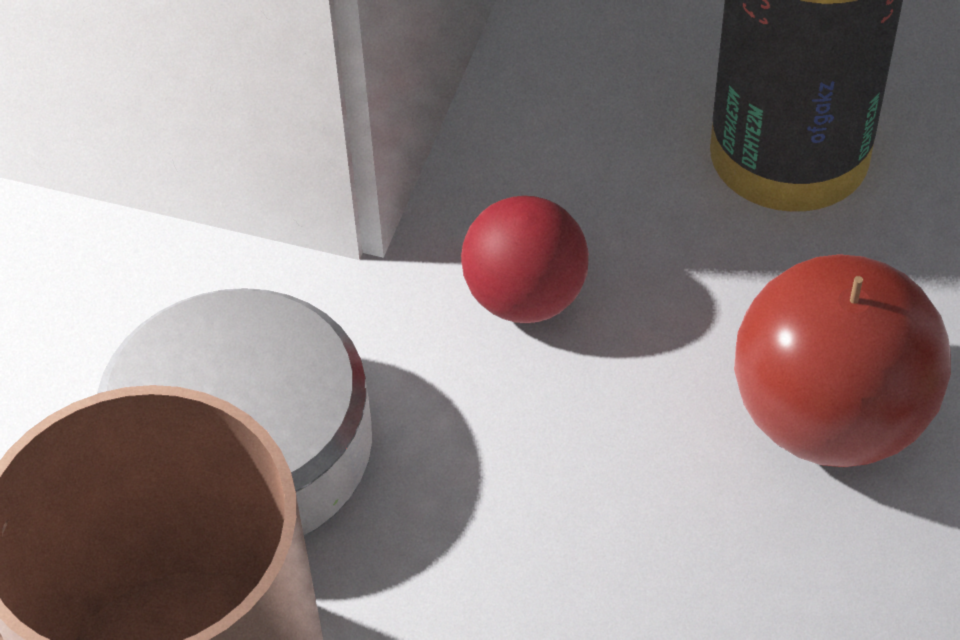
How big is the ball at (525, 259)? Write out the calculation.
True size ≈ 4.2 cm
Edge pixels: (461, 259), (588, 259)
Apparent size = 588 − 461 = 127 px
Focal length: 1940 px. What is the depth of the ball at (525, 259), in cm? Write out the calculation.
Distance = focal length × true size / apparent size = 1940 × 4.2 / 127 = 64.2 cm
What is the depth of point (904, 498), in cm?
61.7
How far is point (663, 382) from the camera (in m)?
0.646
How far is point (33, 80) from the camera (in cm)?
65.8
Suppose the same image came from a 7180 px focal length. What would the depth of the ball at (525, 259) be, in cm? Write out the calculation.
Distance = focal length × true size / apparent size = 7180 × 4.2 / 127 = 237.4 cm
